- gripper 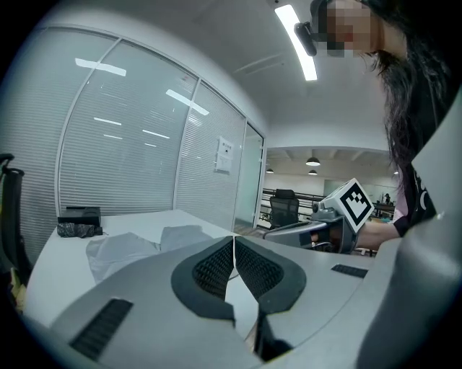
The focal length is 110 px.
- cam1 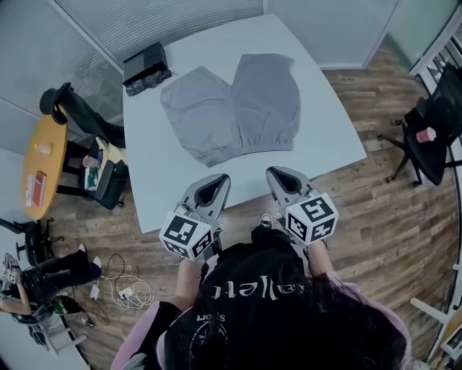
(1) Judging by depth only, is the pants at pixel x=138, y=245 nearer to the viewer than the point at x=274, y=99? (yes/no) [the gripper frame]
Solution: yes
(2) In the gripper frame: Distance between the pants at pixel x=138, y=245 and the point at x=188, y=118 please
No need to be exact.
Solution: 1220 millimeters
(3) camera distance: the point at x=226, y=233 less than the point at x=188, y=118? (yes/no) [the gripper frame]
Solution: yes
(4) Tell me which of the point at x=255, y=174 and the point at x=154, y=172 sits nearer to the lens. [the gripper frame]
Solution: the point at x=154, y=172
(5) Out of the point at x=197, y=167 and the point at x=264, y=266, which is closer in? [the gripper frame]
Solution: the point at x=264, y=266
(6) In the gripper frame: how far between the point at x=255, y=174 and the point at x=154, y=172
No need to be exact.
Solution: 2045 millimeters
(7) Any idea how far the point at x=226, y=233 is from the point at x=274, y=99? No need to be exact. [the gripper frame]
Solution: 3497 millimeters
